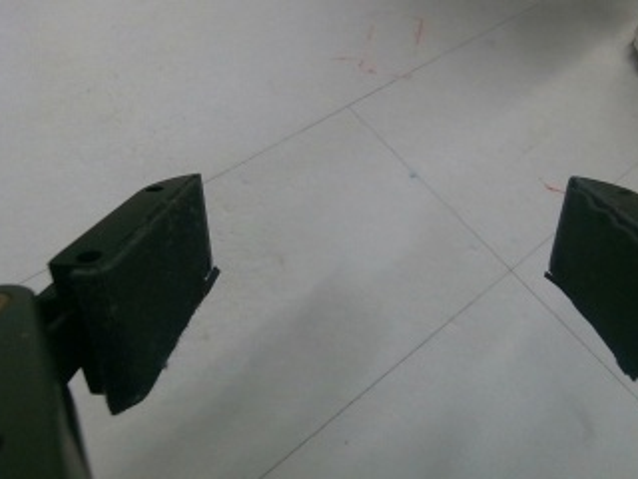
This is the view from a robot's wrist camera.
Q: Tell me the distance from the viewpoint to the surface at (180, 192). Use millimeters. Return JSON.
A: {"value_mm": 88}
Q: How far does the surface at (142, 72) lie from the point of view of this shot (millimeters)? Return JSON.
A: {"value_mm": 189}
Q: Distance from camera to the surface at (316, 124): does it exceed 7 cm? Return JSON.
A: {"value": true}
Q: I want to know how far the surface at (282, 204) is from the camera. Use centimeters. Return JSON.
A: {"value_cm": 15.8}
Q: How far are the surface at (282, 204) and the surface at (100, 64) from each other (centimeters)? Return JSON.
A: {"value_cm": 10.6}
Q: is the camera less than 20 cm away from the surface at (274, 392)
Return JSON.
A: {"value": true}
